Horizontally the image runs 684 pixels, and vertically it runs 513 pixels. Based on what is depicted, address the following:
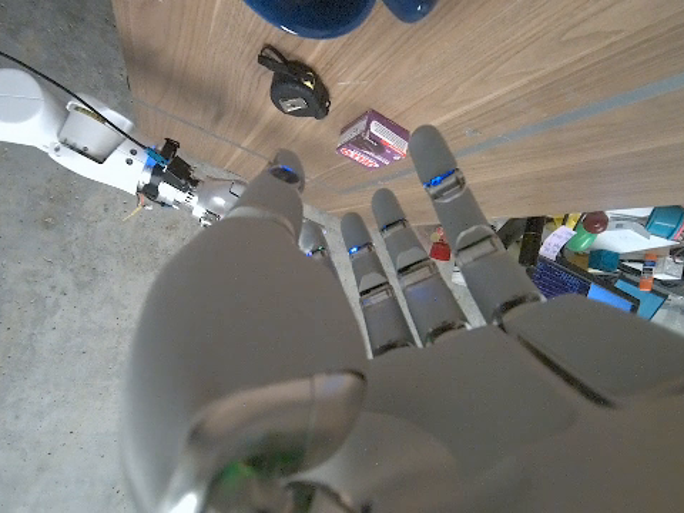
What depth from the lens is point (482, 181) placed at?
571 mm

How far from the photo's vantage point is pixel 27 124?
334mm

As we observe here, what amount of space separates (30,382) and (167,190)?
667 millimetres

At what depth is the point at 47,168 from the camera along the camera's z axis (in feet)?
2.235

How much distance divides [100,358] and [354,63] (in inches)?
33.53

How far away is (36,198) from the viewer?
67.1 centimetres

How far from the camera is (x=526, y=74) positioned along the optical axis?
330 millimetres

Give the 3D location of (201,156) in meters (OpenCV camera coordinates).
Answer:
(-0.374, -0.243, 0.819)

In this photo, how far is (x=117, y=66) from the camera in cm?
74.8

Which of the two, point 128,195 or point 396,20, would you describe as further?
point 128,195

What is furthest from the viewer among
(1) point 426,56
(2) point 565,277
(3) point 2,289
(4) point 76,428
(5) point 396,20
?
(2) point 565,277

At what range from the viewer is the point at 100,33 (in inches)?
28.61

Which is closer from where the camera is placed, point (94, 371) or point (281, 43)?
point (281, 43)

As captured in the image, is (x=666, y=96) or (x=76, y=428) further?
(x=76, y=428)

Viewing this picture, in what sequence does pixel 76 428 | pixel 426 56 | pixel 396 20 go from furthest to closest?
pixel 76 428, pixel 426 56, pixel 396 20

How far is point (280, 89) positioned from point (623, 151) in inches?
16.20

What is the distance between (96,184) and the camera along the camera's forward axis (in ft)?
2.397

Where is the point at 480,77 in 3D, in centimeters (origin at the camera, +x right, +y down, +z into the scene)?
(14.1, -16.8, 34.6)

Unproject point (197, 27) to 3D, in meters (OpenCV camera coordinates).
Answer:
(-0.170, -0.244, 0.367)

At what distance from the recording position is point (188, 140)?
727mm

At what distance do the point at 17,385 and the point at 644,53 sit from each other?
1.144 meters

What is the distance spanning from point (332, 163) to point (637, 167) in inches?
17.73
